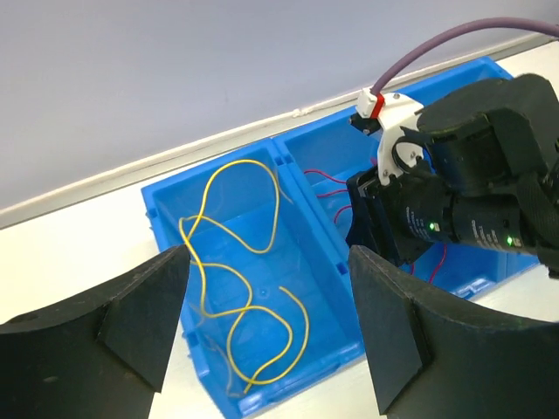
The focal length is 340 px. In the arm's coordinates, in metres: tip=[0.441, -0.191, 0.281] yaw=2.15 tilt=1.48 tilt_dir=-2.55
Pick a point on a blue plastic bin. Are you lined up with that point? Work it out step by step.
Blue plastic bin: pixel (162, 223)
Spot straight below the gripper: (293, 362)
Gap right in the picture ≈ -0.124 m
Gap up in the picture ≈ 0.112 m
Picture right, in the arm's axes = (cos(yaw), sin(yaw)) = (cos(2.15), sin(2.15)) = (-0.547, 0.837)
Picture up, in the arm's axes = (-sin(yaw), cos(yaw)) = (-0.837, -0.547)
Move = gap right × picture right + gap up × picture up = -0.124 × (-0.547, 0.837) + 0.112 × (-0.837, -0.547) = (-0.026, -0.165) m
Goal = tip + move = (0.441, -0.191) + (-0.026, -0.165) = (0.415, -0.356) m
Length of the move = √((-0.026)² + (-0.165)²) = 0.167 m
Lined up (within 0.02 m)? 0.167 ≥ 0.02, so no
